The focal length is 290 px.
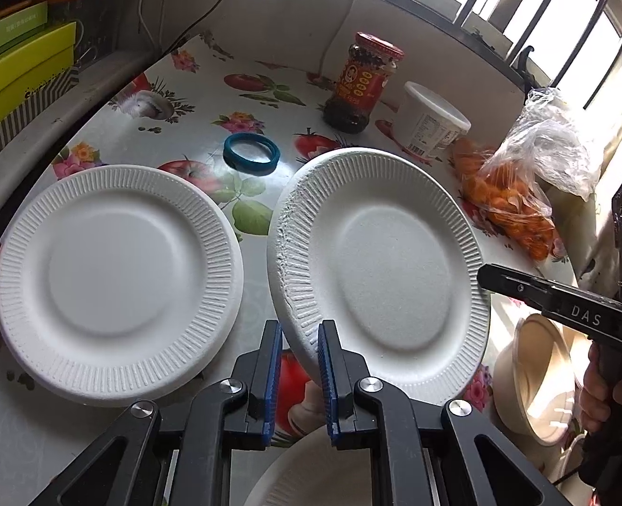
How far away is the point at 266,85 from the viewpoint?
1.274 ft

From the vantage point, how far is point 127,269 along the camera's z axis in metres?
0.163

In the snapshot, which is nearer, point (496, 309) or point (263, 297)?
point (263, 297)

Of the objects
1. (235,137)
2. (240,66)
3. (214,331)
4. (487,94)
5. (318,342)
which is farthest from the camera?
(487,94)

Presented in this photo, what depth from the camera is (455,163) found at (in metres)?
0.447

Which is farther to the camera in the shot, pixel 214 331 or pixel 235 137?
pixel 235 137

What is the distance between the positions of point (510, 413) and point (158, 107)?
0.459m

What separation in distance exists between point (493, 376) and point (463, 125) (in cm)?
32.8

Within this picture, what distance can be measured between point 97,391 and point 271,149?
256 millimetres

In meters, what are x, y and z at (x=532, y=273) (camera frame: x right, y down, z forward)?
(0.351, 0.031, 0.362)

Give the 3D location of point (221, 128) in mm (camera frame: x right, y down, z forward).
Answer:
(-95, -135, 284)

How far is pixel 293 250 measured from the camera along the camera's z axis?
138 mm

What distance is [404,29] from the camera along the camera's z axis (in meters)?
0.377

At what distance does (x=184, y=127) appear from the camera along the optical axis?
26.6cm

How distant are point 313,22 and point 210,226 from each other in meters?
0.421

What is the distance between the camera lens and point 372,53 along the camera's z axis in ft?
0.925

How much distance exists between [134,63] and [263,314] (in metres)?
0.471

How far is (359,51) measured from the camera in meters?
0.287

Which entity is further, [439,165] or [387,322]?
[439,165]

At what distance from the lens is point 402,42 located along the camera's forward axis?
397 millimetres

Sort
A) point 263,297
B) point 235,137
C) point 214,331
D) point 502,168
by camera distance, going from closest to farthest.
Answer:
point 214,331, point 263,297, point 235,137, point 502,168

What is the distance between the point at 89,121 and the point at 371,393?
1.004ft

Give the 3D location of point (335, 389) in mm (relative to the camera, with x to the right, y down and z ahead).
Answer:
(7, 39, 78)
